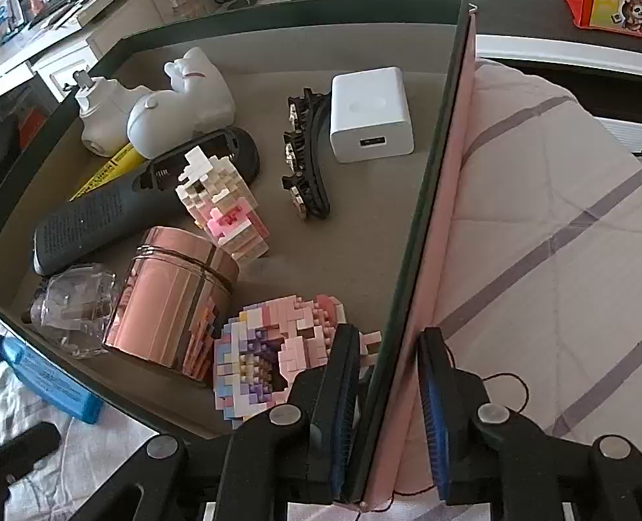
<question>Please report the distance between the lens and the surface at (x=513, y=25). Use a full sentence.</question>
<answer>The camera is separated from the surface at (x=513, y=25) by 29.5 in.</answer>
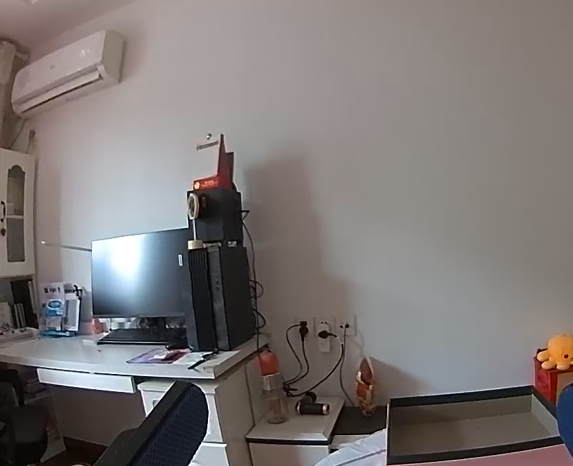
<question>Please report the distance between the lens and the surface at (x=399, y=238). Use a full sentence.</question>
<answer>The camera is separated from the surface at (x=399, y=238) by 63.9 in.</answer>
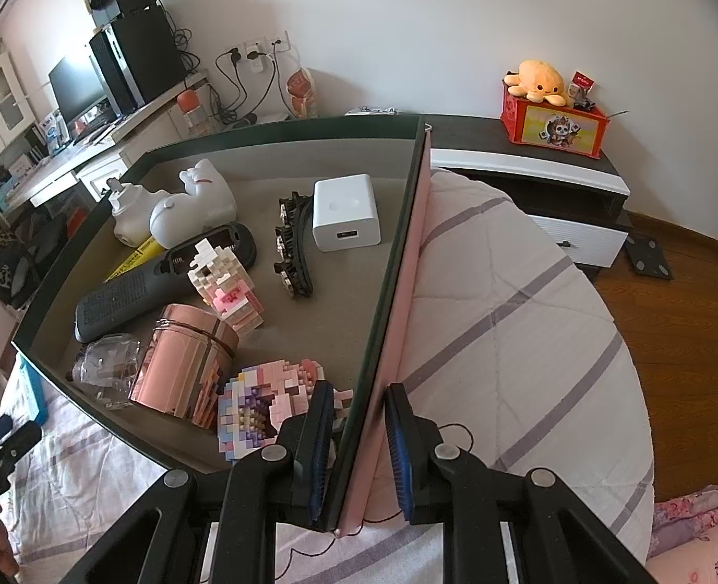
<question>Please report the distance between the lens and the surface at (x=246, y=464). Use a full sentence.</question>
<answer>The camera is separated from the surface at (x=246, y=464) by 2.7 in.</answer>
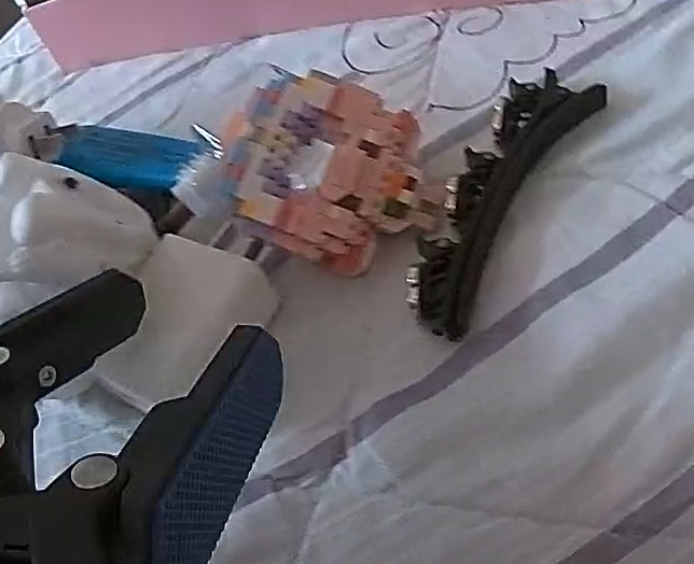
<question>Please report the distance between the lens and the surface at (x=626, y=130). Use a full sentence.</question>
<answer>The camera is separated from the surface at (x=626, y=130) by 7.0 in.</answer>
